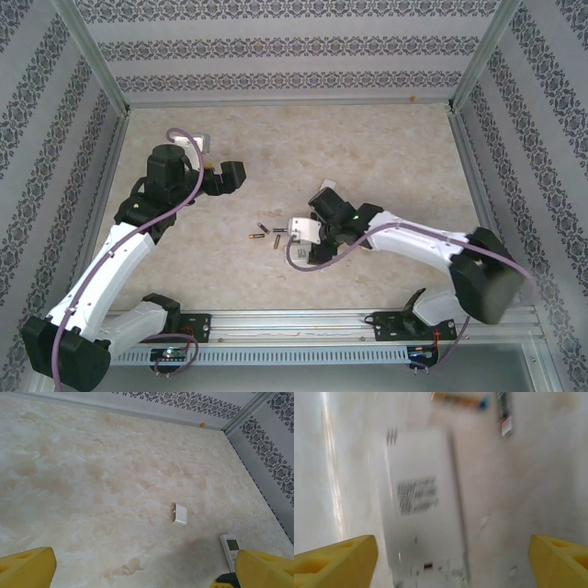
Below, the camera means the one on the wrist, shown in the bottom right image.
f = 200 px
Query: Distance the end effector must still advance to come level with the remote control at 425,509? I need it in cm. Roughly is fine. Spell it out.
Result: four centimetres
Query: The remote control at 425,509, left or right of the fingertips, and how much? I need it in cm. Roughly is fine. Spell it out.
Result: two centimetres to the left
